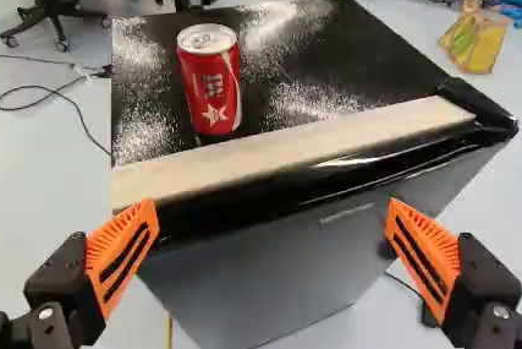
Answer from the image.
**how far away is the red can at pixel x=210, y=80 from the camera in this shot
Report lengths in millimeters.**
282

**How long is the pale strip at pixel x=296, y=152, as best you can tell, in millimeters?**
422

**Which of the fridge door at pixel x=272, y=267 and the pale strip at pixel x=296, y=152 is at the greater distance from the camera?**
fridge door

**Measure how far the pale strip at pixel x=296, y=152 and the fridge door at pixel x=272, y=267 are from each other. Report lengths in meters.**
0.179

